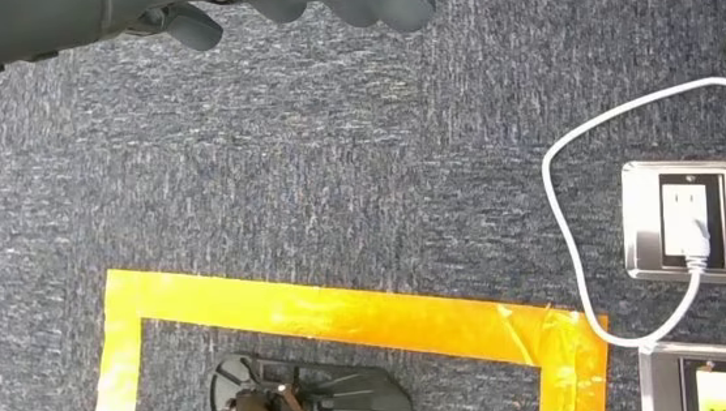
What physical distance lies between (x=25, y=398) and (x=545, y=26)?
1.00 m

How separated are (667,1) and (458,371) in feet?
1.74

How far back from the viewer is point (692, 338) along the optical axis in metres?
0.69

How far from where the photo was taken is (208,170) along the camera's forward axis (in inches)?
33.82

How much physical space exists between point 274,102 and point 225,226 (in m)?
0.20

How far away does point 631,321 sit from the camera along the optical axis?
71.2 centimetres

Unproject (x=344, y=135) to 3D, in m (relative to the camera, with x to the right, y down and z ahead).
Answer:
(-0.030, -0.102, 0.811)

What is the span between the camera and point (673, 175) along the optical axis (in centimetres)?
70.4

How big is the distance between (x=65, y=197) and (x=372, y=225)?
21.20 inches

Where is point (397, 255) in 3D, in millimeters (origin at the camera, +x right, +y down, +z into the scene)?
(43, 66, 781)

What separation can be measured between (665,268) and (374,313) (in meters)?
0.35

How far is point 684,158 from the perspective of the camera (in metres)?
0.71

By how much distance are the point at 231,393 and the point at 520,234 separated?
466 mm

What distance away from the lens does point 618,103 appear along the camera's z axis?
732mm

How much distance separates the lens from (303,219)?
2.678 ft

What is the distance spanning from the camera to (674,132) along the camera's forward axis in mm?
716

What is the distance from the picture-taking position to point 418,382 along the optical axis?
0.77 meters

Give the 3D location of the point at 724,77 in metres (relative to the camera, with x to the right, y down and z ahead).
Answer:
(0.422, -0.153, 0.707)
